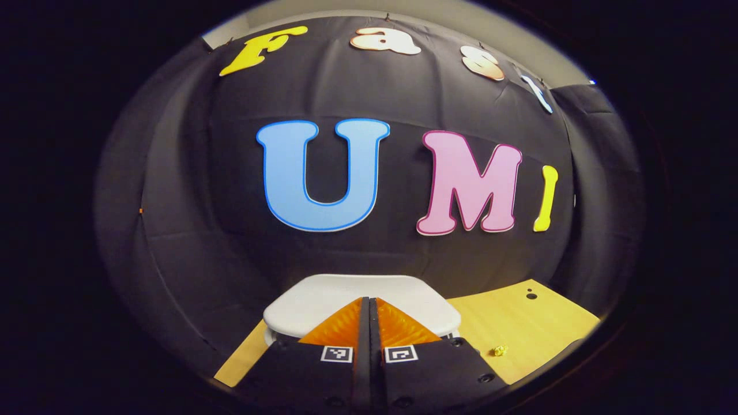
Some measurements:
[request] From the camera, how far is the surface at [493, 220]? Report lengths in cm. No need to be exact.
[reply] 49 centimeters.
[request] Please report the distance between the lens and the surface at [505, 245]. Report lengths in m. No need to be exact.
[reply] 0.52 meters.
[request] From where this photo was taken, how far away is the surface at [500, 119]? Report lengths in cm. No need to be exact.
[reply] 40 centimeters.
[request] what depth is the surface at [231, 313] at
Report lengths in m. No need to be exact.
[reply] 0.51 meters.
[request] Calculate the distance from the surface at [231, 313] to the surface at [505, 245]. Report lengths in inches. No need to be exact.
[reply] 45 inches.
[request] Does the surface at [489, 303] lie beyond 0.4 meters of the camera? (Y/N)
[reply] Y.
